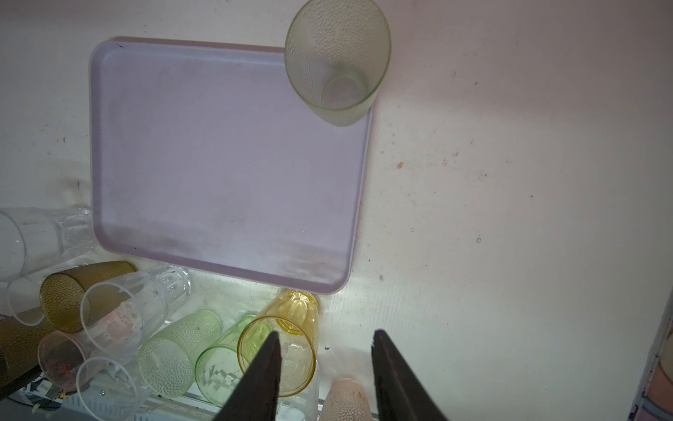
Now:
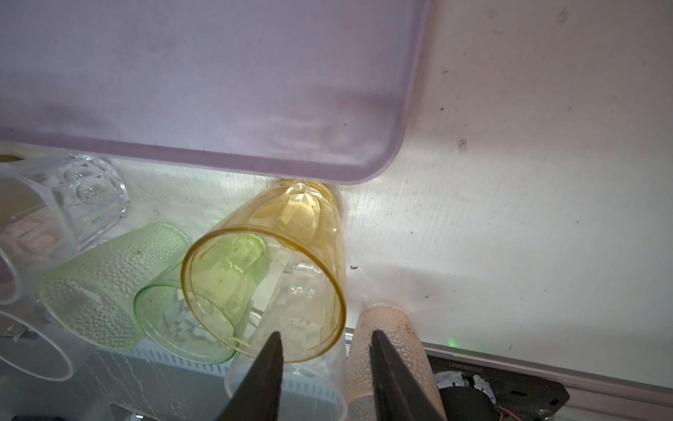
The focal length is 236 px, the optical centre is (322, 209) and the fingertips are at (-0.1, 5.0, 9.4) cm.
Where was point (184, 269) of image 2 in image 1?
[242, 335]
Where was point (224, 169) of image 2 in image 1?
[257, 281]
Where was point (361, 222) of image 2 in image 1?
[331, 317]
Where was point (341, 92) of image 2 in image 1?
[320, 248]
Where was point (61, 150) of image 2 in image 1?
[162, 262]
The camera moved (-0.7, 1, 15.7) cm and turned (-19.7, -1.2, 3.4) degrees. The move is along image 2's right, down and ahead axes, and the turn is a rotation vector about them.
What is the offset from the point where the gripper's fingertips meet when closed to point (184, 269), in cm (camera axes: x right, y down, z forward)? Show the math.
Match in image 1: (242, 335)
Lens distortion: small
Without the rotation = (242, 335) rotated by (19.7, 1.2, -3.4) degrees = (260, 247)
Shift in x = 260 - 184 = 76 px
Pixels from centre = 260 - 322 = -62 px
Depth = (focal length × move right - pixels from centre × move ahead) / shift = (236 × (-0.7) - (-62) × 15.7) / 76 = (-165.2 - (-973.4)) / 76 = 808.2 / 76 = 10.6 cm
Right of the camera ≈ -6.2 cm
Down from the camera ≈ 2.5 cm
From the fingertips = (right, down, depth) - fingertips = (-6.2, 2.5, 10.6) - (-0.1, 5.0, 9.4) = (-6.1, -2.5, 1.2) cm
Between the fingers? no
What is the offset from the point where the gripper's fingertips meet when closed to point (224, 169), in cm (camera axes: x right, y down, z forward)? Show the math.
Match in image 1: (257, 281)
Lens distortion: small
Without the rotation = (257, 281) rotated by (19.7, 1.2, -3.4) degrees = (267, 201)
Shift in x = 267 - 224 = 43 px
Pixels from centre = 267 - 322 = -55 px
Depth = (focal length × move right - pixels from centre × move ahead) / shift = (236 × (-0.7) - (-55) × 15.7) / 43 = (-165.2 - (-863.5)) / 43 = 698.3 / 43 = 16.2 cm
Right of the camera ≈ -6.7 cm
Down from the camera ≈ -2.6 cm
From the fingertips = (right, down, depth) - fingertips = (-6.7, -2.6, 16.2) - (-0.1, 5.0, 9.4) = (-6.6, -7.6, 6.8) cm
Between the fingers? no
